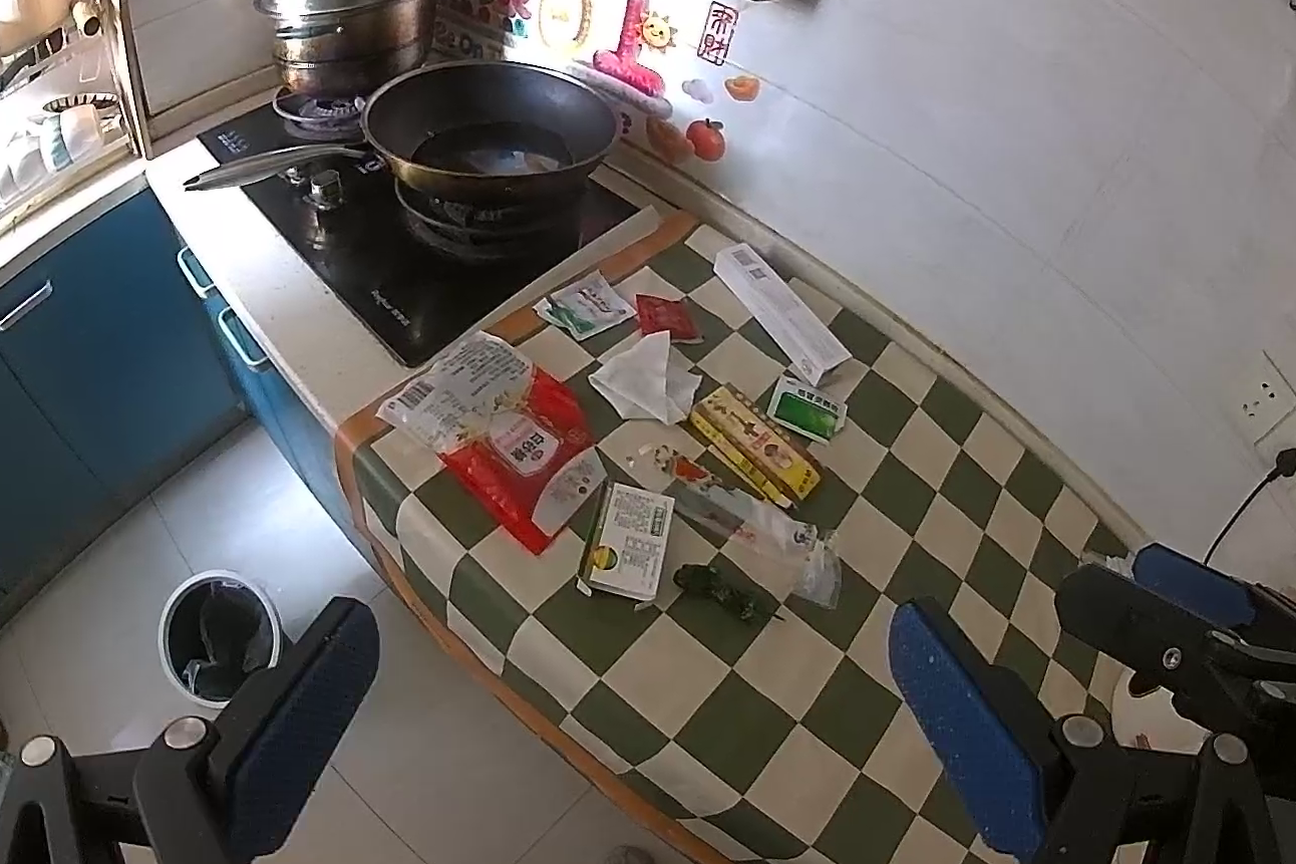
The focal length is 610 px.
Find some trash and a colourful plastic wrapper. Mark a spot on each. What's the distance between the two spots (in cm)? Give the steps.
Trash: at (647, 378), depth ≈ 60.8 cm
Colourful plastic wrapper: at (503, 423), depth ≈ 54.4 cm
Gap in the image plane ≈ 13.9 cm
Depth gap = 60.8 - 54.4 = 6.4 cm
Distance = √(gap in the image plane² + depth gap²) = √(13.9² + 6.4²) = 15.3 cm
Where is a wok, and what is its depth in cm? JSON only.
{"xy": [468, 129], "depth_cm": 73.3}
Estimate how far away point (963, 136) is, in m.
0.52
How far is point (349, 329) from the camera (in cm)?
59.2
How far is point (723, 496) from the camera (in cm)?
55.3
